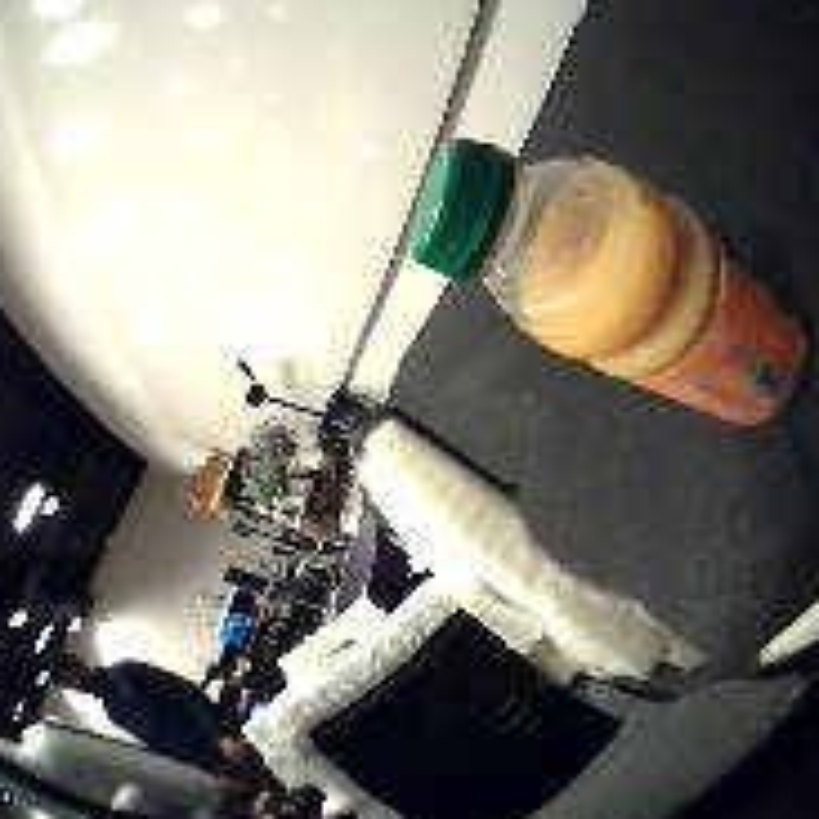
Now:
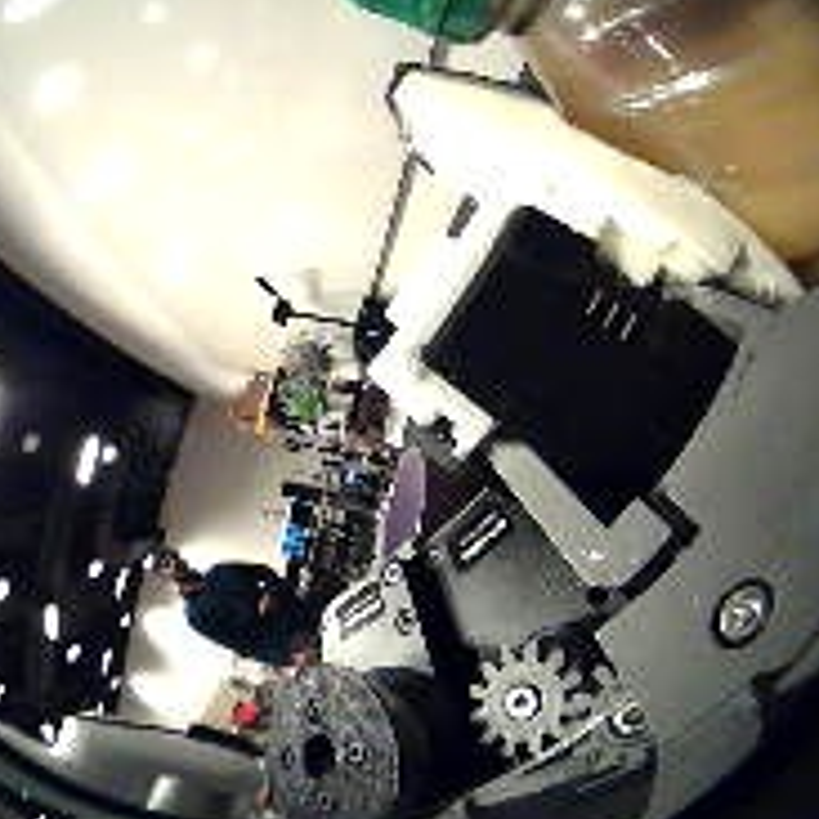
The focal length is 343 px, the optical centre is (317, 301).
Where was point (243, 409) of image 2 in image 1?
[198, 485]
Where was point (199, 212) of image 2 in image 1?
[195, 291]
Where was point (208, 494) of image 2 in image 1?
[145, 569]
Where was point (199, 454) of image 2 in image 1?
[141, 525]
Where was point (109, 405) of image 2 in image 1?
[58, 455]
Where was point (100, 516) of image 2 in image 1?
[31, 566]
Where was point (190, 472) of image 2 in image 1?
[129, 542]
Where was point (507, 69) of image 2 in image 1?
hidden
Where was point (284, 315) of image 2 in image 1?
[257, 398]
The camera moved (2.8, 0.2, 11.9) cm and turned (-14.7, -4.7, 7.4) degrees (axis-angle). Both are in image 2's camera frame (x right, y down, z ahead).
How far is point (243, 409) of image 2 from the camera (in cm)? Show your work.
Same point in image 1: (198, 485)
Lens distortion: too large to triangulate
Depth ~ 270.7 cm
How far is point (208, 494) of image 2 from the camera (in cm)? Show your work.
Same point in image 1: (145, 569)
Lens distortion: too large to triangulate
Depth ~ 580.6 cm
